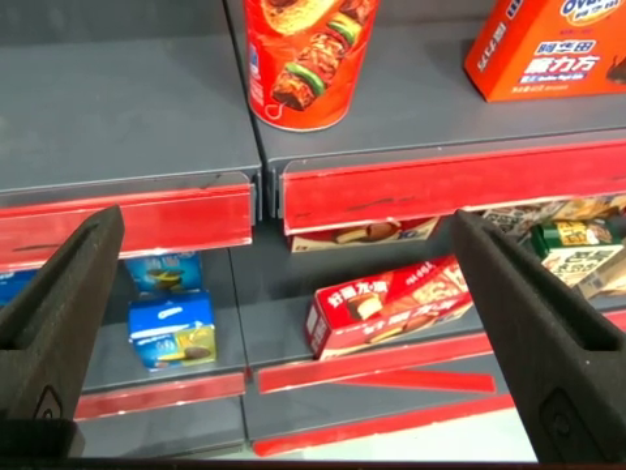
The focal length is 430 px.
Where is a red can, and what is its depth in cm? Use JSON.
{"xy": [308, 34], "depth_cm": 21.1}
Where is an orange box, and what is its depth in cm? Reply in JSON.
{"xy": [557, 47], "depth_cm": 25.3}
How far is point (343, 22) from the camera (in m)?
0.209
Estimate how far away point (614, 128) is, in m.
0.275
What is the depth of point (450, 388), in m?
0.729
